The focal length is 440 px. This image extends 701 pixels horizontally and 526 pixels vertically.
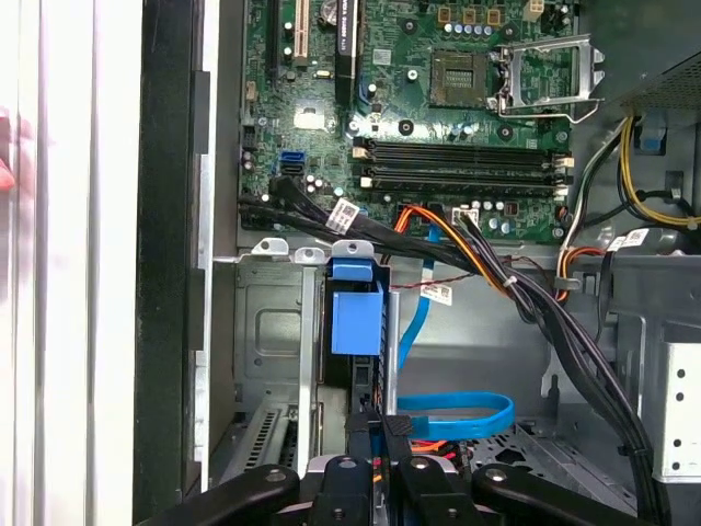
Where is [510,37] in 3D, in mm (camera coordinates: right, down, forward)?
(122, -173, 323)

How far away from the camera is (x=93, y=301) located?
33.6cm

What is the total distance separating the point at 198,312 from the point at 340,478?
0.09 m

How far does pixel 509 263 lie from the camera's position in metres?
0.33

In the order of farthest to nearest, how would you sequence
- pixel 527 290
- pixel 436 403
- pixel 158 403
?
1. pixel 527 290
2. pixel 436 403
3. pixel 158 403

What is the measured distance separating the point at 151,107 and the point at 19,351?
0.28 metres

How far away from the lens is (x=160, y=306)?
16.3 cm

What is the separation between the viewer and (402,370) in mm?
346

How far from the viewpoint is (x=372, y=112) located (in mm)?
322

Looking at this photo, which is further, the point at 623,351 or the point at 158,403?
the point at 623,351

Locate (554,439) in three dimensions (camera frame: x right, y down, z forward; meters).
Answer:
(0.158, 0.131, 0.329)

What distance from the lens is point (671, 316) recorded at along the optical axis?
22.6cm

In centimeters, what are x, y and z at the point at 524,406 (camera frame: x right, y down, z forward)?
(14.2, 11.1, 34.8)

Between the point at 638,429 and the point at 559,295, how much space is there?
0.11m

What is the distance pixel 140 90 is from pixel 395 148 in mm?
192

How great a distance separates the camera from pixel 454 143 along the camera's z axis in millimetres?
325

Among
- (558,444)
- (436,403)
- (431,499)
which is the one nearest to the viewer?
(431,499)

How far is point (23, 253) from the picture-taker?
0.33m

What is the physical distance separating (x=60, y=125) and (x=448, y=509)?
379 mm

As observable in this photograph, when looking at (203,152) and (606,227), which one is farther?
(606,227)

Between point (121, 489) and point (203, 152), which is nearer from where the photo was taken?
point (203, 152)

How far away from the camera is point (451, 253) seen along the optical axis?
0.908 ft

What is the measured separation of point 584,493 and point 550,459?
0.128 ft
